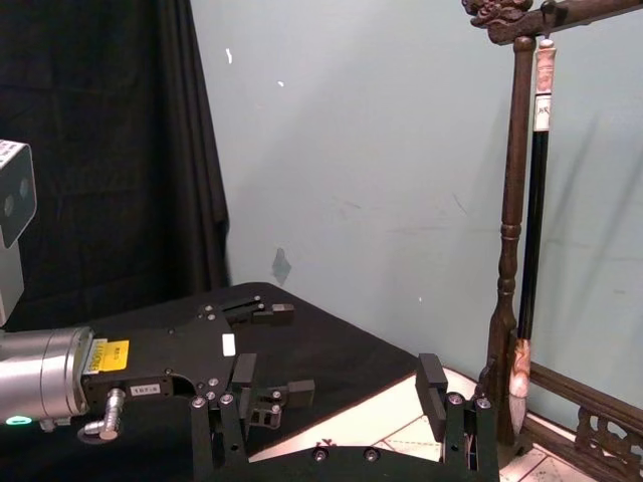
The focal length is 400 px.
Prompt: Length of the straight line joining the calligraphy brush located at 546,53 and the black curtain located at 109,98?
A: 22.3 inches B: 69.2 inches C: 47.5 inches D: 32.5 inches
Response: D

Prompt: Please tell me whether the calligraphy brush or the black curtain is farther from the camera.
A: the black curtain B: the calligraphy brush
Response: A

